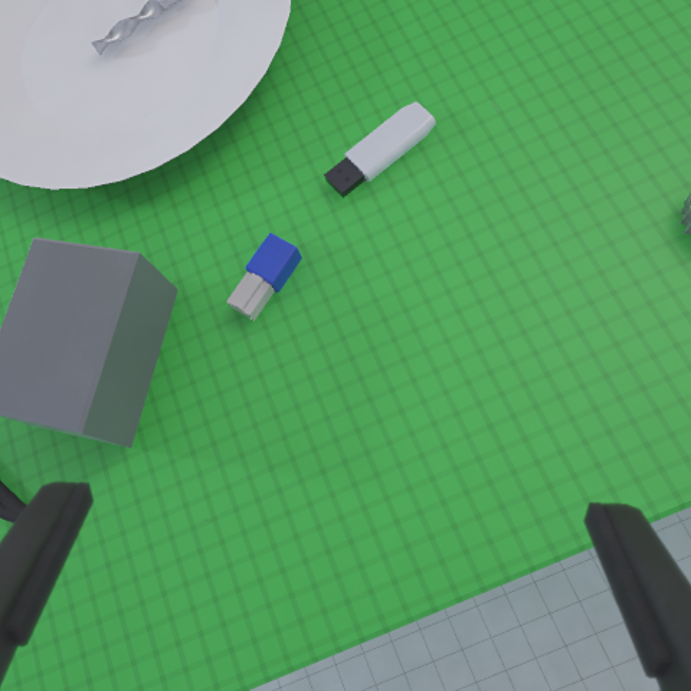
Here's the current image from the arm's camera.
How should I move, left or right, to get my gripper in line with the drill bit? left
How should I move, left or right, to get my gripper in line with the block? left
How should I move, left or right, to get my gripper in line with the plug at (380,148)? right
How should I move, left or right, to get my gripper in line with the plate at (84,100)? left
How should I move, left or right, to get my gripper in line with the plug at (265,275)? left
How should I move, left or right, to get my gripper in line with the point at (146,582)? left
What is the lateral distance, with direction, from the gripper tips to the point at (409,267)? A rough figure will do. 1 in right
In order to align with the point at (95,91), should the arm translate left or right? left
